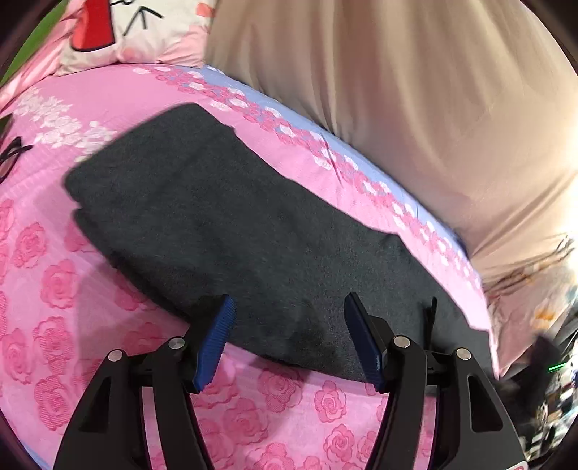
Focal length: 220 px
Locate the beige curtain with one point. (397, 108)
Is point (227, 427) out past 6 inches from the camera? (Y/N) N.
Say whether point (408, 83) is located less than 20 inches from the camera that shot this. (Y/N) Y.
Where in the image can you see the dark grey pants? (224, 224)
